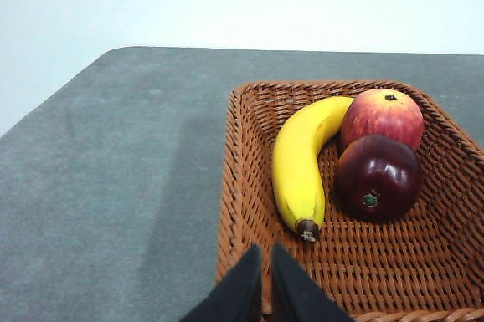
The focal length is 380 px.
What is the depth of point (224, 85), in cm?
55.3
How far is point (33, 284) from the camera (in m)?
0.249
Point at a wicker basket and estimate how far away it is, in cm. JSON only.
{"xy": [434, 278], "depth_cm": 25.1}
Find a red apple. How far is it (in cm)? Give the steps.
Pixel: (383, 112)
Edges: (342, 121), (422, 118)
Size in the image = sqrt((422 - 342)**2 + (121 - 118)**2) = 80 px
Actual size ~ 6.6 cm
Distance = focal length * actual size / size in the image = 380 * 6.6 / 80 = 31.4 cm
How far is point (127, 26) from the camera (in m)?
0.675
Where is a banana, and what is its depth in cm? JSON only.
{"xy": [296, 180], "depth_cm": 27.4}
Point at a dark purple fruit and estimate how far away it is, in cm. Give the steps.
Pixel: (378, 173)
Edges: (338, 165), (418, 192)
Size in the image = sqrt((418 - 338)**2 + (192 - 165)**2) = 84 px
Actual size ~ 6.0 cm
Distance = focal length * actual size / size in the image = 380 * 6.0 / 84 = 27.1 cm
